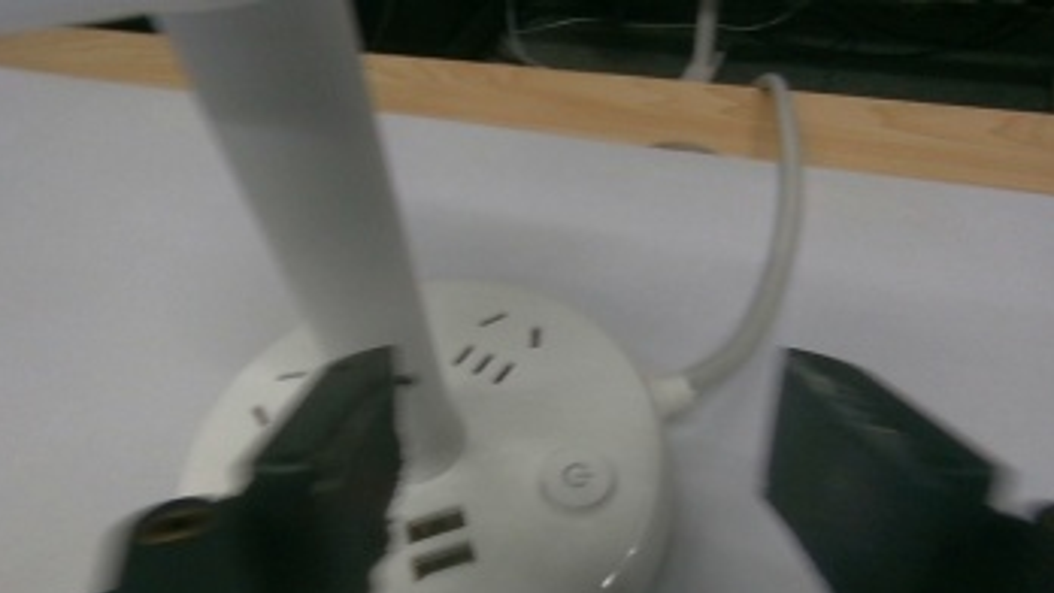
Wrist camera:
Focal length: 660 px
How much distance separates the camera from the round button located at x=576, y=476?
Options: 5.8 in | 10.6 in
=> 5.8 in
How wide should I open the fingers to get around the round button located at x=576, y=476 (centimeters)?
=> 1.5 cm
